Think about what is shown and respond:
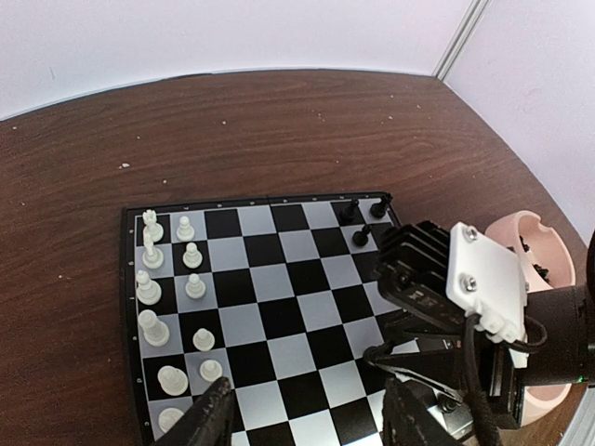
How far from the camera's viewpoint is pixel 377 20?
20.90 inches

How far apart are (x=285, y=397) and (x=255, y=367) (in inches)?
1.24

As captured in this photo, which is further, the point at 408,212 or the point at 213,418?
the point at 408,212

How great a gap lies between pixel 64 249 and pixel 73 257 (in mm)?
15

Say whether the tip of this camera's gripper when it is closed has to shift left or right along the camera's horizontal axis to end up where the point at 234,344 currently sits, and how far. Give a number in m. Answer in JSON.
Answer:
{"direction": "left", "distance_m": 0.054}

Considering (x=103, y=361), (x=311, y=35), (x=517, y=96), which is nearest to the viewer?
(x=103, y=361)

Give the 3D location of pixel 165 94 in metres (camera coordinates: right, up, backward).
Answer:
(-0.201, 0.197, -0.389)

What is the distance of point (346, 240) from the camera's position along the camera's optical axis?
11.82 inches

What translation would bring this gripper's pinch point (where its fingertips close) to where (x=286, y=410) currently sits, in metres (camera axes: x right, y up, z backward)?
(-0.015, -0.075, -0.107)

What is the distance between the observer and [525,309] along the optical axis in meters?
0.137

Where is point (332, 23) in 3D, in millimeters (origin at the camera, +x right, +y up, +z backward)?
(49, 391, -497)

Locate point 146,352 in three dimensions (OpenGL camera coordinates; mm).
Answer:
(-115, -87, -195)

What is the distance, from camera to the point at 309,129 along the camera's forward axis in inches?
16.29

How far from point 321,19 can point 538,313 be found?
56.2 cm

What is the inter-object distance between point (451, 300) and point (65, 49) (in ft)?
1.721

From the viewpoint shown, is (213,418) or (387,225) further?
(387,225)

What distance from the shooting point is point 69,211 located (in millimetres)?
253

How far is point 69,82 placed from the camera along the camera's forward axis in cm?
34.1

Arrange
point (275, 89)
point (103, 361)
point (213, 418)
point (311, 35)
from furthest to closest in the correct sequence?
point (311, 35) > point (275, 89) > point (103, 361) > point (213, 418)

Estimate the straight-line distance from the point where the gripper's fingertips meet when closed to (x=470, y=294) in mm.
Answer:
69

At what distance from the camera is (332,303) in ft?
0.848

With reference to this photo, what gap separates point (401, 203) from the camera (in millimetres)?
377

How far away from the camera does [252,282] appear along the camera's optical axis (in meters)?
0.250

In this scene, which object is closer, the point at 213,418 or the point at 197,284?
the point at 213,418

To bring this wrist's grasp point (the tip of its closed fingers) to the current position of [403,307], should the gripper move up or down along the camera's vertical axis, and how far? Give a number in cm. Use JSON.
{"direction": "up", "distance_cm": 2.2}

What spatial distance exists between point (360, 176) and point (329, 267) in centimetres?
15.5

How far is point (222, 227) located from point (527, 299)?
241 mm
